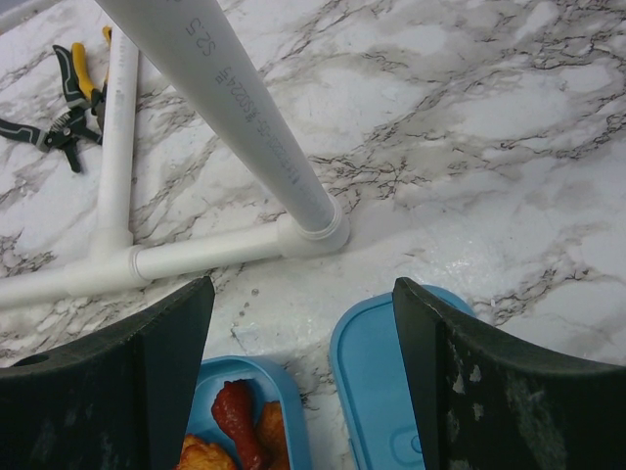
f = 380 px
1. In order to align with the blue lid at <366, 356>, should the arm translate left or right?
right
2. In order to align with the slanting white pipe at <111, 237>, should the arm translate left or right?
left
3. In order to align with the blue tray at <277, 389>, should the arm translate left or right?
left
